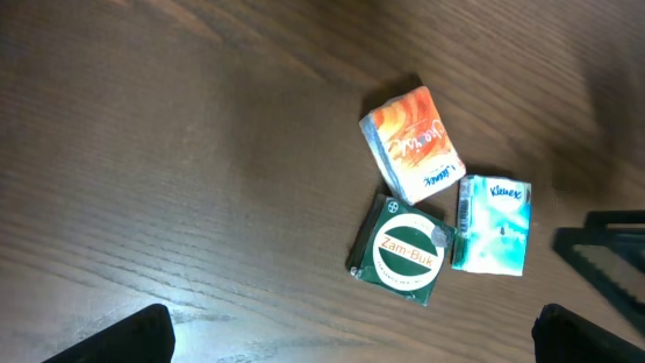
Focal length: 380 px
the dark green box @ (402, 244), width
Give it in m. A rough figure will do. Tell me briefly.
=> To grasp the dark green box @ (402, 244), the gripper must open about 0.07 metres.
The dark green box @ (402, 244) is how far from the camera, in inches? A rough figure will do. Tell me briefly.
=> From where the picture was taken, the dark green box @ (402, 244) is about 11 inches away.
